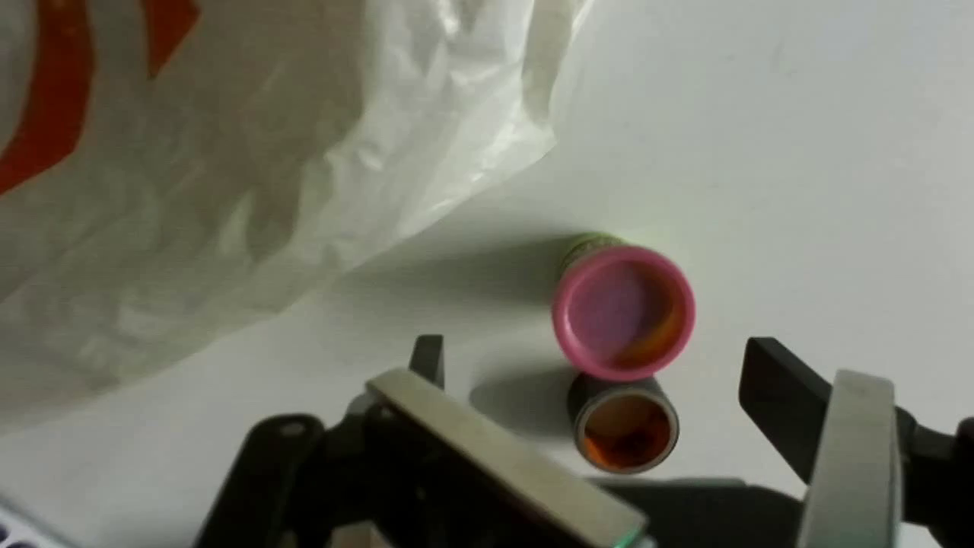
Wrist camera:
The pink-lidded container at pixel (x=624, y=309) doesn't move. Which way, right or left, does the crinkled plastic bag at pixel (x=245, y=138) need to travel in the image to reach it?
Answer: Right.
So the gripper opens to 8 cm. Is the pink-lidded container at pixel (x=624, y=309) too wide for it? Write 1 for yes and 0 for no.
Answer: 0
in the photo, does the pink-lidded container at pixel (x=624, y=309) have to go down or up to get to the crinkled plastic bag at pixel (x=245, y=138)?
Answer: Up.
